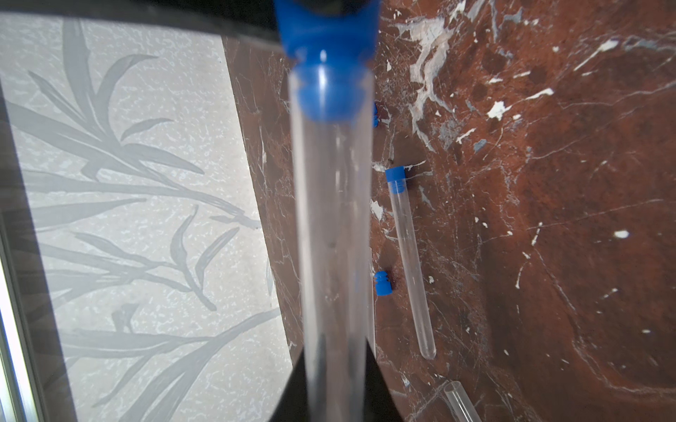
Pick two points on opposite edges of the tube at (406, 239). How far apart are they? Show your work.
Physical span ≈ 16.1 cm
Edge pixels: (394, 167), (428, 359)
Span in the image = √((428 - 394)² + (359 - 167)²) = 195 px
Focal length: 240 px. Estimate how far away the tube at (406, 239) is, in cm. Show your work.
Depth = focal length · physical span / span in the image = 240 · 16.1 / 195 = 19.8 cm
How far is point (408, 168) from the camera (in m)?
0.20
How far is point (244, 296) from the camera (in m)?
0.55
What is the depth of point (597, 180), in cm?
11.5
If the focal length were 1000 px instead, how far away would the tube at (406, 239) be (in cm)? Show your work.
Depth = focal length · physical span / span in the image = 1000 · 16.1 / 195 = 82.6 cm
